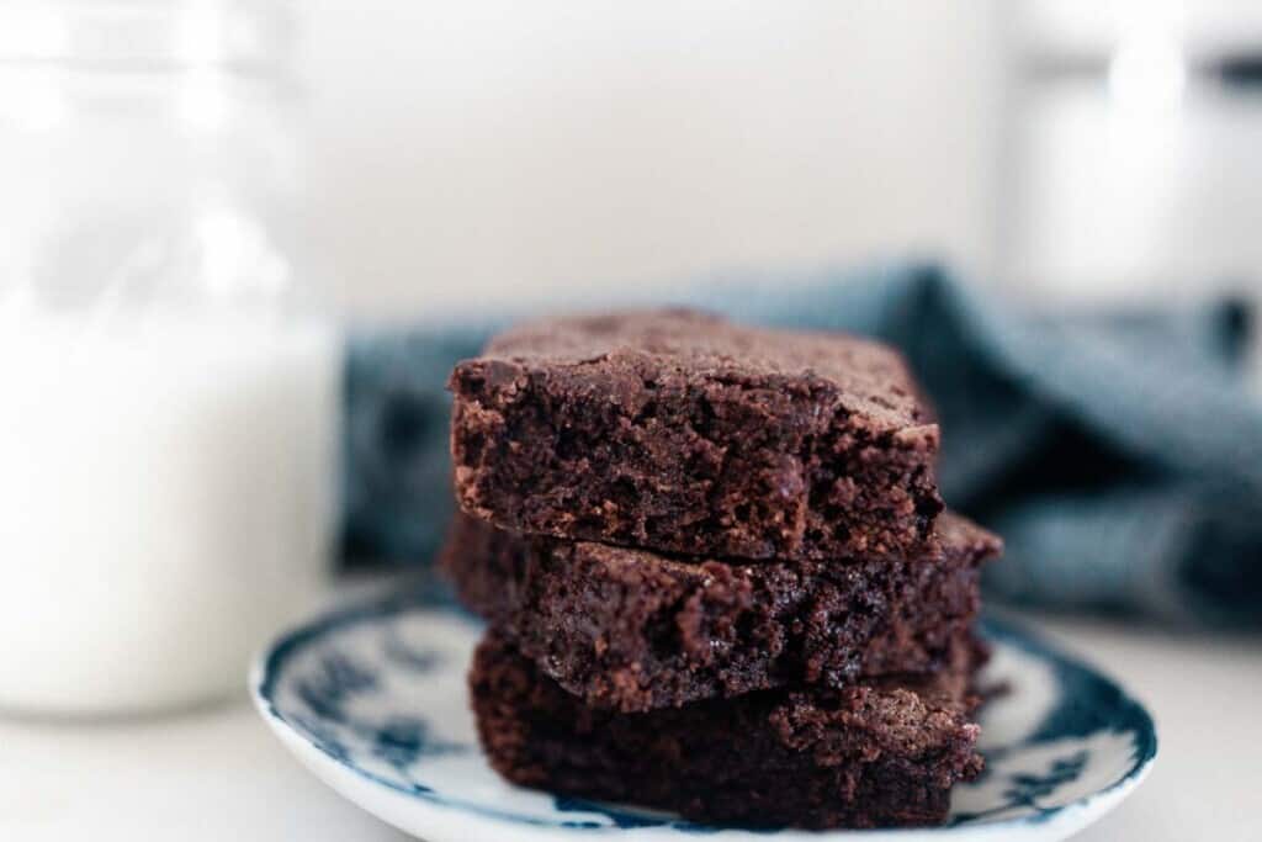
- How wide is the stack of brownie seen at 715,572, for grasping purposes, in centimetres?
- 7.6 cm
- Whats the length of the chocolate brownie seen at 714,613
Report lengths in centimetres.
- 6.8 cm
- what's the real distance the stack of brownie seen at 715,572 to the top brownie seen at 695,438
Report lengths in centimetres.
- 1.8 cm
